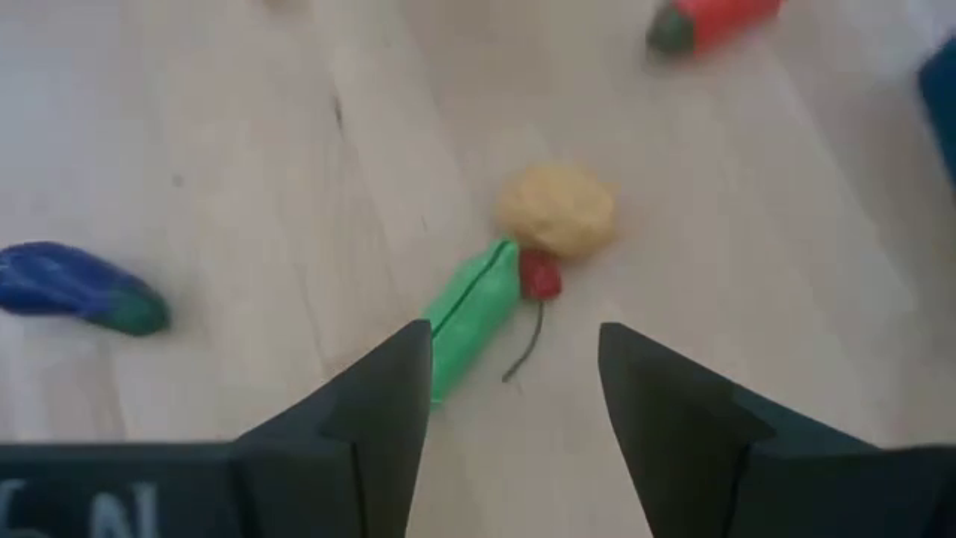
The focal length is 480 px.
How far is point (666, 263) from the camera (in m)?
0.240
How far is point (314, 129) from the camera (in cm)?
25.9
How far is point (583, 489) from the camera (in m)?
0.216
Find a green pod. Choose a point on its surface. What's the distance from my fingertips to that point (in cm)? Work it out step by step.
Where the fingertips would meet: at (522, 347), depth ≈ 10.9 cm
Green pod: at (475, 304), depth ≈ 20.6 cm
Forward = object depth - fingertip depth = 20.6 - 10.9 = 9.7 cm
Right of the fingertips ≈ -1.1 cm
Down from the fingertips ≈ -0.2 cm
Straight-line distance = √(forward² + right² + down²) = √(9.7² + (-1.1)² + (-0.2)²) = 9.8 cm
